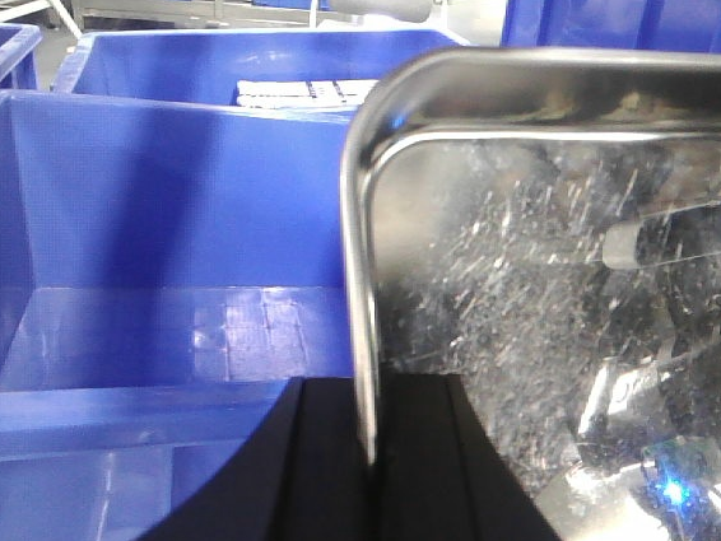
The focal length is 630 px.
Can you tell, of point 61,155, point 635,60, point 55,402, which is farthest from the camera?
point 61,155

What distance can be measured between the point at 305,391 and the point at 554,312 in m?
0.098

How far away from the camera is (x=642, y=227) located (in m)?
0.187

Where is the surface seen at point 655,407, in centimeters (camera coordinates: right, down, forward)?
(8.9, 4.1, 19.4)

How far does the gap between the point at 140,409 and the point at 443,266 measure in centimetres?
13.4

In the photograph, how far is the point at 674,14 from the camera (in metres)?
0.536

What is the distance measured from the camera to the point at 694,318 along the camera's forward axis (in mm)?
197

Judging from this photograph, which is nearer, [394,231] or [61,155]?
[394,231]

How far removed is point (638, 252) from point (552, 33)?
56.8cm

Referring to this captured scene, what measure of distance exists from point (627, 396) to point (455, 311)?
6.1 cm

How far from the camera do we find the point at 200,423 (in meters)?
0.243

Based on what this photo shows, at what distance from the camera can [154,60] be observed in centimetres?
74.4

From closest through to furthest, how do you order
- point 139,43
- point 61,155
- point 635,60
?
point 635,60, point 61,155, point 139,43

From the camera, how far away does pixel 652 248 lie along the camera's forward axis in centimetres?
19.0

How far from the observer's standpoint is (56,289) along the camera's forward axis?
0.544m

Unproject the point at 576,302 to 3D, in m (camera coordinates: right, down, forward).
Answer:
(0.063, 0.009, 0.184)

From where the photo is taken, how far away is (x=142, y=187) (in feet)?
1.689

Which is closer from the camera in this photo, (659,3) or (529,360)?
(529,360)

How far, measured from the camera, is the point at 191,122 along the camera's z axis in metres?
0.500

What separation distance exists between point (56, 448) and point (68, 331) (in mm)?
309

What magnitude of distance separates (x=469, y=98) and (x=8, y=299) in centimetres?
42.6

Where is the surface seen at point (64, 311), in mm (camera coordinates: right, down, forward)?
(-245, 33, 529)

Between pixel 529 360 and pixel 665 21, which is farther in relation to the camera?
pixel 665 21
